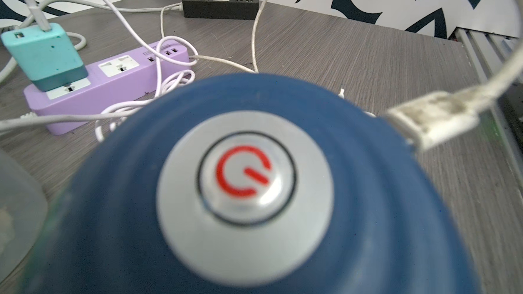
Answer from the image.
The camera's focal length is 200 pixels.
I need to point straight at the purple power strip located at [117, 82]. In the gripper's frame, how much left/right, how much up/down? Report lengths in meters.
Move 0.135 m to the left and 0.026 m up.
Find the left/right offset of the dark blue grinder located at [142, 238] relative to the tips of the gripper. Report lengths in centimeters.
It's 3.6 cm to the left.
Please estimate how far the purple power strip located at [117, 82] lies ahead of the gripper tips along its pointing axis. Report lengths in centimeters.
Something like 13.7 cm.
